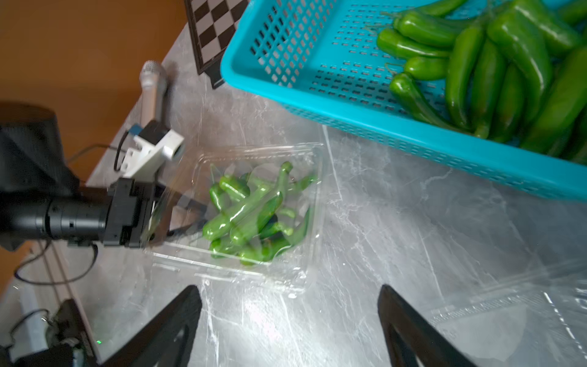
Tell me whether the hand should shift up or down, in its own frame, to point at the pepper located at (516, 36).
Up.
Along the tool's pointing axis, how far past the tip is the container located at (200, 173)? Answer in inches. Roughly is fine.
9 in.
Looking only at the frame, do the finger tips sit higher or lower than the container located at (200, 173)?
Lower.
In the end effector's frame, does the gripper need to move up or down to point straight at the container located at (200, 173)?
Down.
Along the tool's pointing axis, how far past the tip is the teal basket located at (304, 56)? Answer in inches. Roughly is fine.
11 in.
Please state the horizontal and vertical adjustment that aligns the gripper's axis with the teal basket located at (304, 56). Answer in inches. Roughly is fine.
1 in right, then 4 in up.
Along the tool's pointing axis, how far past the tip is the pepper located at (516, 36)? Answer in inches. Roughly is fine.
5 in.
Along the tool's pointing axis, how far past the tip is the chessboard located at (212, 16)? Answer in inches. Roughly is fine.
15 in.
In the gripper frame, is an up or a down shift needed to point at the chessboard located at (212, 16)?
Up.
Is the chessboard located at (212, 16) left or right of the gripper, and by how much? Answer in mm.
138 mm left.
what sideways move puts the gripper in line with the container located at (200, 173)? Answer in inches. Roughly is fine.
6 in left.
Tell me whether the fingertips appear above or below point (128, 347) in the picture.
Above.
